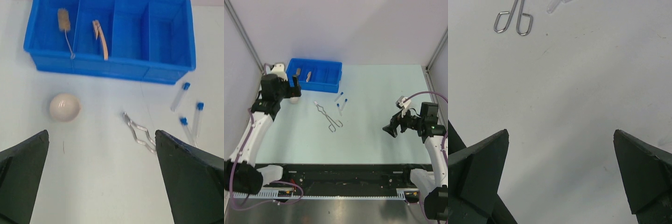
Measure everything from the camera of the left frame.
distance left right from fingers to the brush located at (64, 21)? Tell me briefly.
Maybe 8.8 cm to the left.
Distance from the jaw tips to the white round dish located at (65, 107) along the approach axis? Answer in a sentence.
I'd say 18.5 cm.
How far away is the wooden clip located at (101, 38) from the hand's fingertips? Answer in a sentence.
I'd put it at 29.6 cm.
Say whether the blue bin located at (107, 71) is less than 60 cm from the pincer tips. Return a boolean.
True
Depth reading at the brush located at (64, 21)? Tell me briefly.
41.8 cm, roughly.
